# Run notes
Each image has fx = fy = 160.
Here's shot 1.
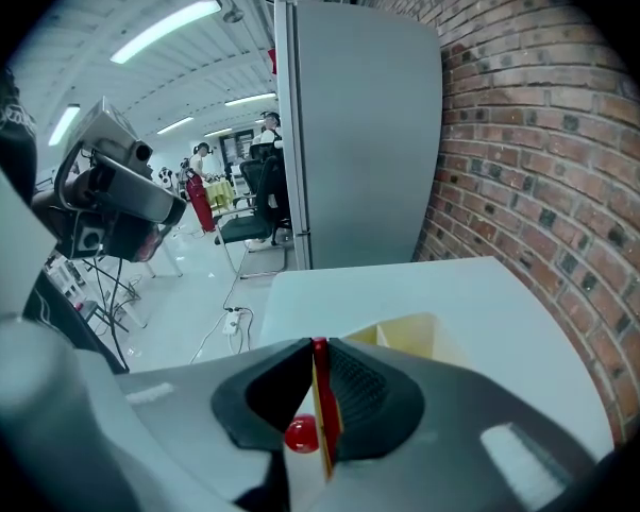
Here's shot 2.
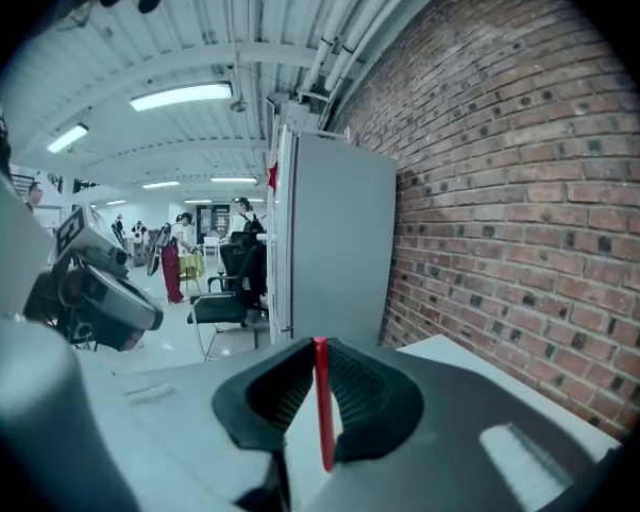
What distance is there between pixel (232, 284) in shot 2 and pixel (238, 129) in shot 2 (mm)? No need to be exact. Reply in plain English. It's about 2560 millimeters.
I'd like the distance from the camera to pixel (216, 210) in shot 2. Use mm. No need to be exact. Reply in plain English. Estimated at 3327 millimeters.
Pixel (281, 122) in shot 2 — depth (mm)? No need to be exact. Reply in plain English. Roughly 1772 millimeters from the viewpoint.
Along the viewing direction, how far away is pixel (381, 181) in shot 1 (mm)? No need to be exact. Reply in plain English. It's 501 millimeters away.
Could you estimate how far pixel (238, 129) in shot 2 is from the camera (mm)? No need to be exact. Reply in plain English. I'd estimate 2105 millimeters.
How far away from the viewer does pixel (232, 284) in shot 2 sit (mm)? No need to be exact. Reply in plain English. The depth is 1500 millimeters.
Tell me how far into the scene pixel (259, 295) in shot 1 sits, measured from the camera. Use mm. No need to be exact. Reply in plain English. I'd estimate 1217 millimeters.
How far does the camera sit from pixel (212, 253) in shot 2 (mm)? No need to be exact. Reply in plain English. I'd estimate 3584 millimeters.
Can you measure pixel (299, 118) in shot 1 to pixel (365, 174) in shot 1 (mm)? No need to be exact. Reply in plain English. Somewhere around 269 millimeters.
